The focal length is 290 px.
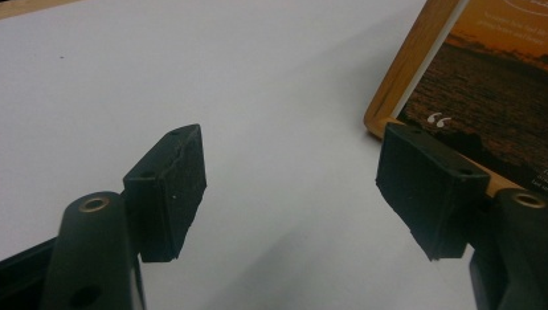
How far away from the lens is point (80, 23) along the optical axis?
0.266m

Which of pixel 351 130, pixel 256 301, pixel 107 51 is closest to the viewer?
pixel 256 301

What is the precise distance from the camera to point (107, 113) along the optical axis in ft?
0.627

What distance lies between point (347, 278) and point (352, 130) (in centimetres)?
10.0

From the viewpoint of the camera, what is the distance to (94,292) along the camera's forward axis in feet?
0.165

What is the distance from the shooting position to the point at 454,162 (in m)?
0.077

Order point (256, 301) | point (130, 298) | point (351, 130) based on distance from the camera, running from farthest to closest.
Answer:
point (351, 130)
point (256, 301)
point (130, 298)

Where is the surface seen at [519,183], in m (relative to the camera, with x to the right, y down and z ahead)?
(0.129, 0.015, 0.149)

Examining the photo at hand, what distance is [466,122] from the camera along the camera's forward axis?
0.514 feet

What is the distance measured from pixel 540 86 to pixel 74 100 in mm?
273

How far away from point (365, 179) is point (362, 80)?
102mm

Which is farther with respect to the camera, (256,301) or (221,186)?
(221,186)

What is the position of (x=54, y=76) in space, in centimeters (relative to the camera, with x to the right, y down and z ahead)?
(-16.3, -5.9, 21.3)

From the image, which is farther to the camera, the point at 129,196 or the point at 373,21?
the point at 373,21

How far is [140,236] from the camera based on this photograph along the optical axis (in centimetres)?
7.6

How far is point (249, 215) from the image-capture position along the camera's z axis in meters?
0.148

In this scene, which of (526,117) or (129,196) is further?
(526,117)

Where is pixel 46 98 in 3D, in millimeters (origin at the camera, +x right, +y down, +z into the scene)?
(-156, -39, 196)

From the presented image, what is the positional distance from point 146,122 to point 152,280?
10.3 cm

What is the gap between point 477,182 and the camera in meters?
0.071

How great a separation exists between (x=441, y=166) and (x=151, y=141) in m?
0.158

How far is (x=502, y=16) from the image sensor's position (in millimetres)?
138

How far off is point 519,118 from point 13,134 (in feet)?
0.933
